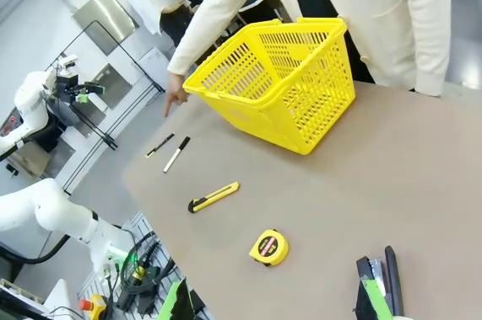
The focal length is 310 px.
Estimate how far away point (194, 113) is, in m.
1.02
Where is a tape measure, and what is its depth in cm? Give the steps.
Position in the image: (271, 249)
Edges: (262, 262), (280, 234)
Apparent size = sqrt((280 - 262)**2 + (262 - 234)**2) = 33 px
Actual size ~ 5.8 cm
Distance from the camera = focal length * actual size / apparent size = 310 * 5.8 / 33 = 54.5 cm
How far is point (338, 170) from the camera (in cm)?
56.4
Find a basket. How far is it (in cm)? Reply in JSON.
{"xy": [300, 75], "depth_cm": 48.0}
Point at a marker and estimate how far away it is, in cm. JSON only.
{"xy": [186, 140], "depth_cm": 92.6}
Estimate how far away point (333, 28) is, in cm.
53.0
